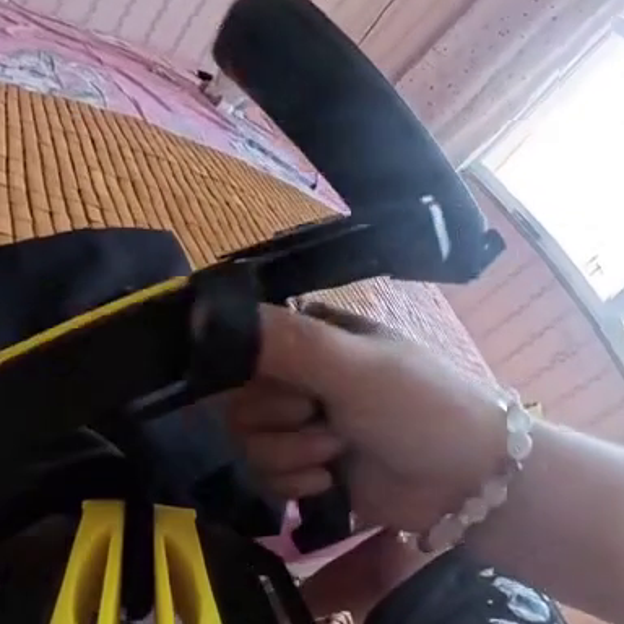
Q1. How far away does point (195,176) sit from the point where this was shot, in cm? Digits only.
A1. 84.6

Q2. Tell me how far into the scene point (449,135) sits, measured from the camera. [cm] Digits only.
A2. 217.1

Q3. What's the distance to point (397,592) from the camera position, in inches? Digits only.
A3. 16.8

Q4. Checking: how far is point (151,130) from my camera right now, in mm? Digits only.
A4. 905

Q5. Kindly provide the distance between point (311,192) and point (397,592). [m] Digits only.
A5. 1.089

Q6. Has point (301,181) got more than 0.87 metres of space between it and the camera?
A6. yep

